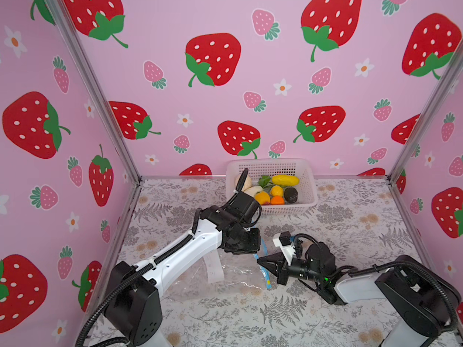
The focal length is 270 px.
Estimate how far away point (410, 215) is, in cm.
115.6
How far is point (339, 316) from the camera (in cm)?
85.1
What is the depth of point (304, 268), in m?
0.77
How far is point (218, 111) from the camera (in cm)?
102.9
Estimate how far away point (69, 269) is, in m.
0.82
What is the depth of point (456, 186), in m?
0.89
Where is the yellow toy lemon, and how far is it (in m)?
(276, 191), 1.133 m
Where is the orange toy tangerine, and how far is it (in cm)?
(276, 199), 111.0 cm
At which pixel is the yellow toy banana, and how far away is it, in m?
(282, 180), 1.168 m
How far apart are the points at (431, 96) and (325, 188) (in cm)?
50.8
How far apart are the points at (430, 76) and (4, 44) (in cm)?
121.6
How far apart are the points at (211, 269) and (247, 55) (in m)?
0.71
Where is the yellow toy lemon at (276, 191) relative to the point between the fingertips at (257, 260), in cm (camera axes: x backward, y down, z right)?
-30.0, -22.7, 8.9
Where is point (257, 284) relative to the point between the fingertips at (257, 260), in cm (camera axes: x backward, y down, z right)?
-0.7, 7.5, 0.2
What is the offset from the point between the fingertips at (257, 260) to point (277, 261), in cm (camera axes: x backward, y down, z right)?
5.3, -0.8, 5.9
